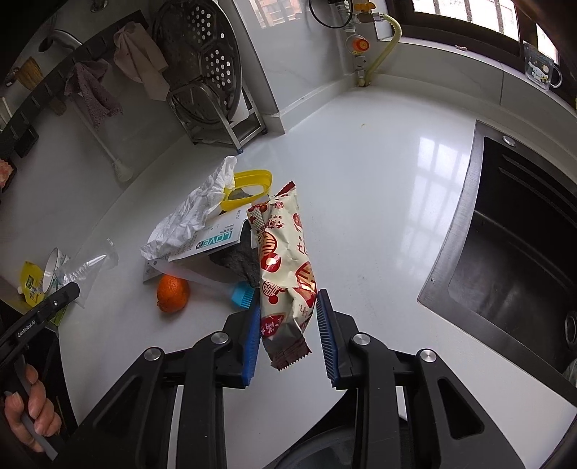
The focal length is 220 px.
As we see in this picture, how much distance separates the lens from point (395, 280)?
0.19 metres

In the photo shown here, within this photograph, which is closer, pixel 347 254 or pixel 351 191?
pixel 347 254

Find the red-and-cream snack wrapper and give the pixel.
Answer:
(284, 260)

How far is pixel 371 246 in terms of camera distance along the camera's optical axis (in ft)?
0.72

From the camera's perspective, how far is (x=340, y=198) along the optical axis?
0.26 metres

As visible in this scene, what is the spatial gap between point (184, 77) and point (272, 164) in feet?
0.91

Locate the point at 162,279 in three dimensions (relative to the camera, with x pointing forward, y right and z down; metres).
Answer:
(0.225, -0.148, 0.039)

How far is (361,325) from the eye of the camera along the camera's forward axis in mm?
180

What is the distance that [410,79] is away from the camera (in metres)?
0.36

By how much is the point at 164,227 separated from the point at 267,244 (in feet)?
0.65

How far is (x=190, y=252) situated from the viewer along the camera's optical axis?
0.22m

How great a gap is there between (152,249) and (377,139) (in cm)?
36.8

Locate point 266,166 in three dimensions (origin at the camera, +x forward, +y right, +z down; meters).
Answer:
(0.343, -0.038, -0.128)

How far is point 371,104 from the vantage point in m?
0.38

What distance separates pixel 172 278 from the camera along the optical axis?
225 millimetres

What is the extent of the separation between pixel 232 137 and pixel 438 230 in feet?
1.18

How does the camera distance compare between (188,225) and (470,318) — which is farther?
(188,225)

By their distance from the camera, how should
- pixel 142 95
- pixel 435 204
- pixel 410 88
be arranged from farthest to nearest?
1. pixel 410 88
2. pixel 142 95
3. pixel 435 204
